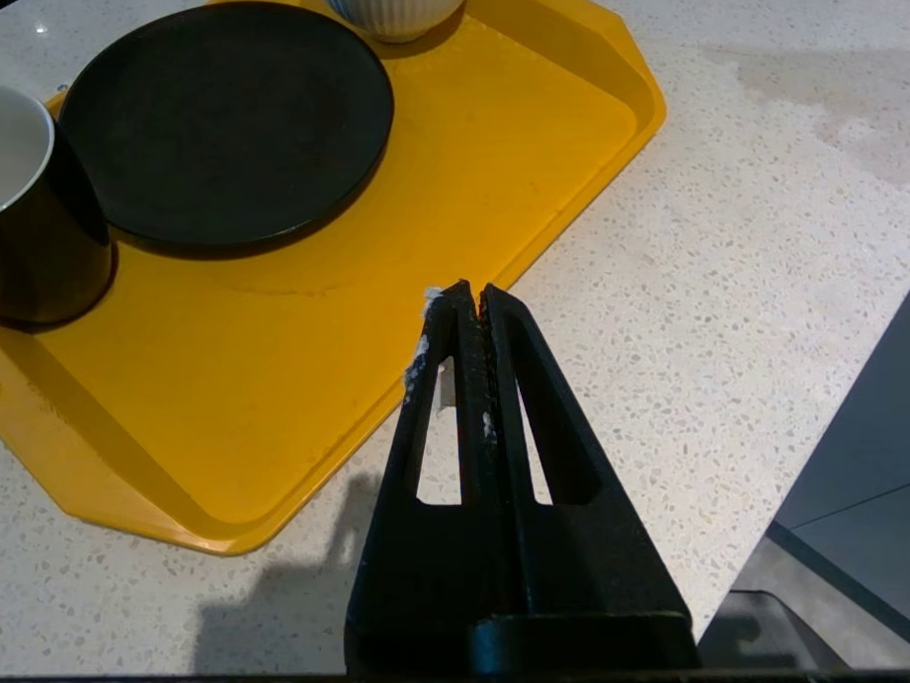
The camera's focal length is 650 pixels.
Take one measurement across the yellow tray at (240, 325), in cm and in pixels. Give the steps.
Real size ~ 40.4 cm
Edge pixels: (7, 446), (665, 107)
Size in the image = sqrt((665 - 7)**2 + (446 - 107)**2) = 740 px
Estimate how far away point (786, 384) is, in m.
0.328
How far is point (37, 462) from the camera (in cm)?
27.5
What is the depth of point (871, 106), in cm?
42.7
